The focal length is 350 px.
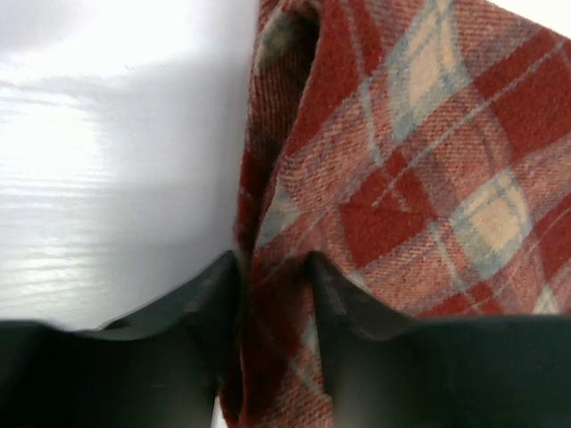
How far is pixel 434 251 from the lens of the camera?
16.1 cm

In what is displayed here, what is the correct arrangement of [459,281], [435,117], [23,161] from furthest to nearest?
1. [459,281]
2. [435,117]
3. [23,161]

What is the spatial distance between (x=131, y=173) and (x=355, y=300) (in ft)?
0.296

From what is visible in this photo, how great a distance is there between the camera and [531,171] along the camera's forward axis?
167 mm

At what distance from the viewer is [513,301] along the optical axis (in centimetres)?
18.7

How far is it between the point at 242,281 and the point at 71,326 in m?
0.067

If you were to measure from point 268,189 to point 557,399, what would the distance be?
99 millimetres

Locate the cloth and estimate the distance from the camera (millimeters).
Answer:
[401, 160], 143 millimeters

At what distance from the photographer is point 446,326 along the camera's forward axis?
34mm

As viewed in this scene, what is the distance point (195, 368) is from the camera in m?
0.080

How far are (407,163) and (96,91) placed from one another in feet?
0.388

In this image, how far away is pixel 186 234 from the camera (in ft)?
0.455

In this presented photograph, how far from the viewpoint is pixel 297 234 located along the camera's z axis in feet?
0.410

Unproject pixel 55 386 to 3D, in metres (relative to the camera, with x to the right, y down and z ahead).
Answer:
(-0.025, 0.018, 0.038)

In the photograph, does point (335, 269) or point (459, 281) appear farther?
point (459, 281)

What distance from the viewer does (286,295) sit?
0.130 metres

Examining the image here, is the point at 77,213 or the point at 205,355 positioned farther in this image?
the point at 77,213

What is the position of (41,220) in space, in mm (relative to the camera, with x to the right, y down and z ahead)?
(-85, 1, 119)
